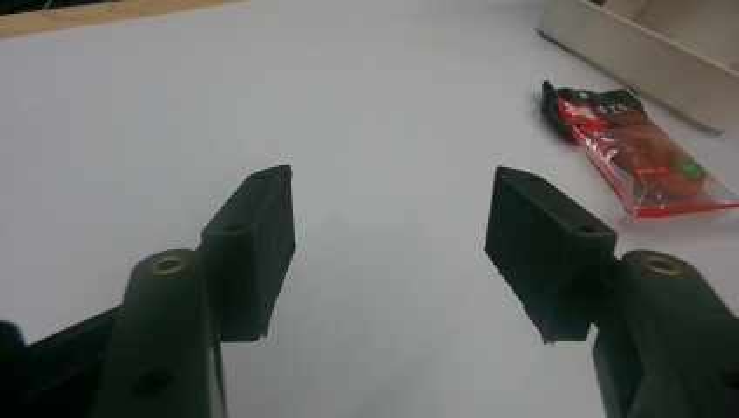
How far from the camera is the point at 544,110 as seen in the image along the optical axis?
32.1 cm

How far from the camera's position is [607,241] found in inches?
2.97

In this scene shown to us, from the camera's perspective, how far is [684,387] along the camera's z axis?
0.160 feet

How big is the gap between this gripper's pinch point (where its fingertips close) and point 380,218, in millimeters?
117

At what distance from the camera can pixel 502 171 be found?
0.10 meters

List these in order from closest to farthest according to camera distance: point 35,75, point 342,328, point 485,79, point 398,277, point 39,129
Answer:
point 342,328, point 398,277, point 39,129, point 35,75, point 485,79

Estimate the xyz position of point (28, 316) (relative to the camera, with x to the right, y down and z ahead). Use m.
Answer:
(-0.146, 0.046, 0.160)

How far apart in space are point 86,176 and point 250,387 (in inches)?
5.96

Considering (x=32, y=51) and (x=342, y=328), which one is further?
(x=32, y=51)

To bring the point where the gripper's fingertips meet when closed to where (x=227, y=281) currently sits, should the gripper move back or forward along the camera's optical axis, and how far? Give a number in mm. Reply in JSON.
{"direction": "back", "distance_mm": 30}

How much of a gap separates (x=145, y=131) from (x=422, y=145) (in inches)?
7.20

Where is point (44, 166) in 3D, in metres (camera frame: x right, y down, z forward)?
(-0.181, -0.024, 0.208)

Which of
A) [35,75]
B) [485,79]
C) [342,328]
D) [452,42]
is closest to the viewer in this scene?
[342,328]

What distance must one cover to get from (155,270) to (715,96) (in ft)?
1.43

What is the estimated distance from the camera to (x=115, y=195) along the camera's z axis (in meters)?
0.20

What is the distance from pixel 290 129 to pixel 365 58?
11.9cm

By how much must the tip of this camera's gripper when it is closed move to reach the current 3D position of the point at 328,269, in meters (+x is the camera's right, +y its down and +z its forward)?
(-0.026, 0.036, 0.091)

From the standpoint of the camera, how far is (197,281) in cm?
6.8

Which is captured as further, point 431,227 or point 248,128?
point 248,128

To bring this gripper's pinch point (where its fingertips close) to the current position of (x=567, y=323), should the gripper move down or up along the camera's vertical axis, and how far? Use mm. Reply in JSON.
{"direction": "down", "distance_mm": 30}

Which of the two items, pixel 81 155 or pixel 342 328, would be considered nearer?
pixel 342 328

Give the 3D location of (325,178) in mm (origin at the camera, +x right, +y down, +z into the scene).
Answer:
(-28, -19, 237)

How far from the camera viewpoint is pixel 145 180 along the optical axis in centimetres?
21.4

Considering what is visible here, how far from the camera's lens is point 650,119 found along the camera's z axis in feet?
1.14

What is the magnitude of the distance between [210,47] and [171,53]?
0.096 ft

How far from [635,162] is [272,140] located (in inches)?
9.91

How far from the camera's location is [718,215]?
0.28 metres
